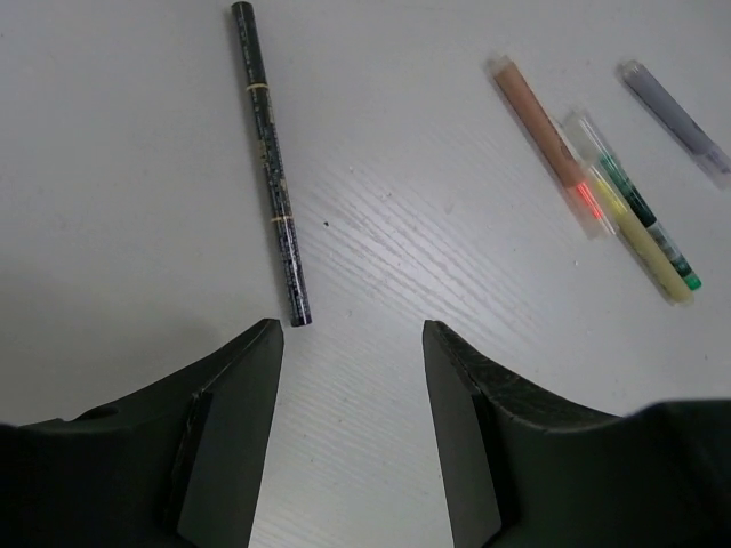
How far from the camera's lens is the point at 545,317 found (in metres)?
0.253

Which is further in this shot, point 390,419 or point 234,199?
point 390,419

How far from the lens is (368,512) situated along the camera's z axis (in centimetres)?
21.8

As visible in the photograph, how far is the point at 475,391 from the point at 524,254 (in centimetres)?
17.8

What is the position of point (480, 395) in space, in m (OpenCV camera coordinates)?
(0.021, 0.022, 0.083)

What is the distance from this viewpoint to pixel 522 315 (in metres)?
0.247

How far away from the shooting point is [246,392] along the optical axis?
0.107 m

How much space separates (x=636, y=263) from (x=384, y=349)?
0.574 ft

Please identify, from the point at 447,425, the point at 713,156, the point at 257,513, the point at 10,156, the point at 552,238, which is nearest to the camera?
the point at 447,425

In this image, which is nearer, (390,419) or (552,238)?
(390,419)

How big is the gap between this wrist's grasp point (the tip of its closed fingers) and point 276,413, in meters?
0.078

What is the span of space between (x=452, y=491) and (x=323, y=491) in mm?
125

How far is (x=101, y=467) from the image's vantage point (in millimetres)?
51

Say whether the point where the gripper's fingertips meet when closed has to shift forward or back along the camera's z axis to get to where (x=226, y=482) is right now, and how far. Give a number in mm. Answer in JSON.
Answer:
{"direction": "back", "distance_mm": 57}

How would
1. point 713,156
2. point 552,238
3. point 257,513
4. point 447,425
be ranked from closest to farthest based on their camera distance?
point 447,425 < point 257,513 < point 552,238 < point 713,156

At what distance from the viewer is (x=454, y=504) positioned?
103 millimetres

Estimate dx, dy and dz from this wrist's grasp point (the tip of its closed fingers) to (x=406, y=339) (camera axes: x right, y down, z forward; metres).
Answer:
(0.024, 0.013, 0.074)

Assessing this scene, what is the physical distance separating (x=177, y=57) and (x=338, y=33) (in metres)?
0.074

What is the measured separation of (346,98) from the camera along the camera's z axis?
8.32 inches

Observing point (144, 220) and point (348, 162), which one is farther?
point (348, 162)

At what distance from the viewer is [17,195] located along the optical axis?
6.62 inches

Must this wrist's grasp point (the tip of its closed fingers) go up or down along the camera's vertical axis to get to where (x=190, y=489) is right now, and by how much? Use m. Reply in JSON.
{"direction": "down", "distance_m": 0.019}

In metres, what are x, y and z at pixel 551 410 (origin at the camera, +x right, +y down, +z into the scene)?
(0.030, 0.021, 0.073)

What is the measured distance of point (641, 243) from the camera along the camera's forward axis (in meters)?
0.269

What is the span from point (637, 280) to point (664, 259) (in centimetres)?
1.9

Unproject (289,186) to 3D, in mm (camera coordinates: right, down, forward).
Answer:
(-36, -43, 203)

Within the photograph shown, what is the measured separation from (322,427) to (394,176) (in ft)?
0.412
